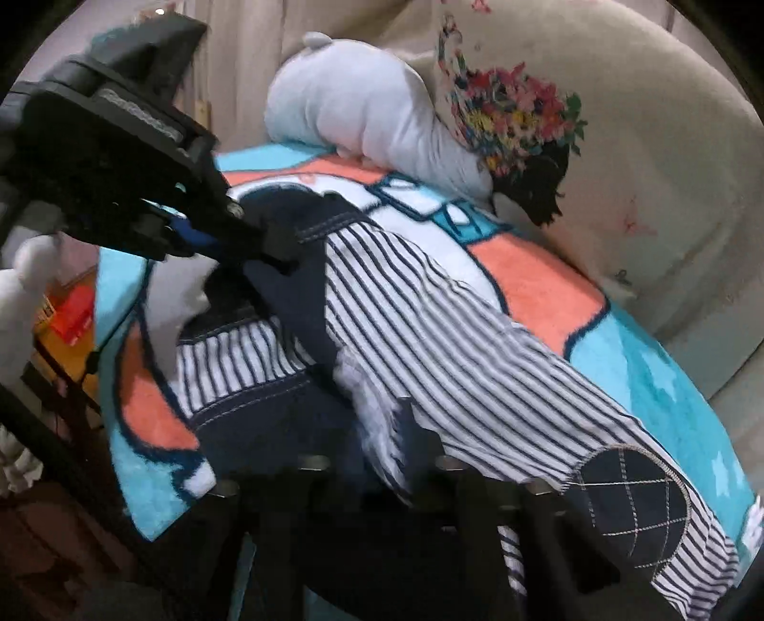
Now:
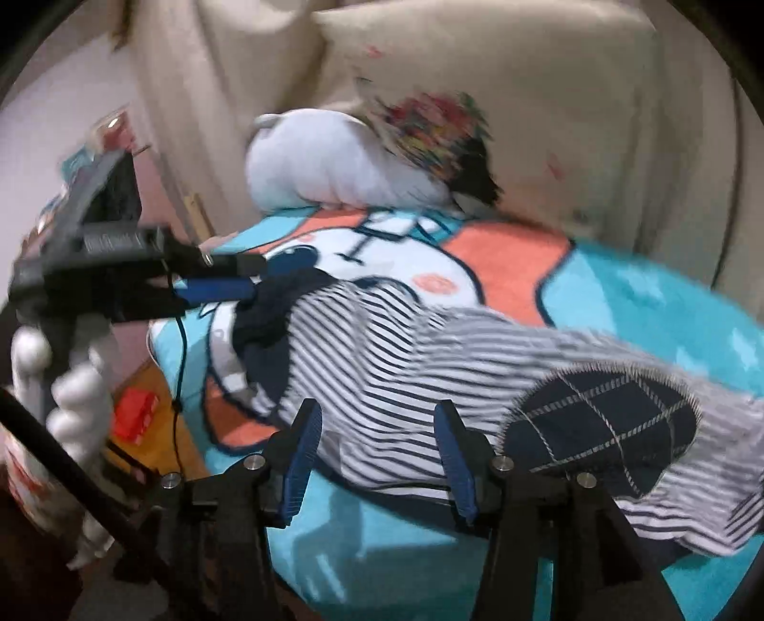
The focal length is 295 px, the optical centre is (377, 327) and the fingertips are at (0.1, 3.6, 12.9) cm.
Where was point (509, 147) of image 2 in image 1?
[592, 171]
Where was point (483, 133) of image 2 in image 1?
[572, 144]
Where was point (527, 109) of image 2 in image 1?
[634, 143]
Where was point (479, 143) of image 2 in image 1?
[561, 151]
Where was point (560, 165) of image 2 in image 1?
[635, 218]
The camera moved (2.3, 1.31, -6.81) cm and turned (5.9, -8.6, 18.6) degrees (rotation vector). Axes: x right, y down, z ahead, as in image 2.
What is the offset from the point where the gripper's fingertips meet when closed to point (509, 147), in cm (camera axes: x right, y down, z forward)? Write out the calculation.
Same point in image 1: (592, 171)
Lens distortion: too large to triangulate
Depth ≈ 22.0 cm
Right of the camera ≈ 12.5 cm
Down from the camera ≈ -17.0 cm
Offset = (right, down, depth) - fingertips = (12.5, -17.0, 22.0) - (0.1, 3.6, 12.9) = (12.4, -20.6, 9.1) cm
Between the fingers? no
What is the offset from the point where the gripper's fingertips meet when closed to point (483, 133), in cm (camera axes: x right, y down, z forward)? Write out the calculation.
Same point in image 1: (572, 144)
Lens distortion: too large to triangulate
Depth ≈ 22.2 cm
Right of the camera ≈ 10.1 cm
Down from the camera ≈ -18.4 cm
Offset = (right, down, depth) - fingertips = (10.1, -18.4, 22.2) - (0.1, 3.6, 12.9) = (10.0, -22.0, 9.3) cm
Between the fingers? no
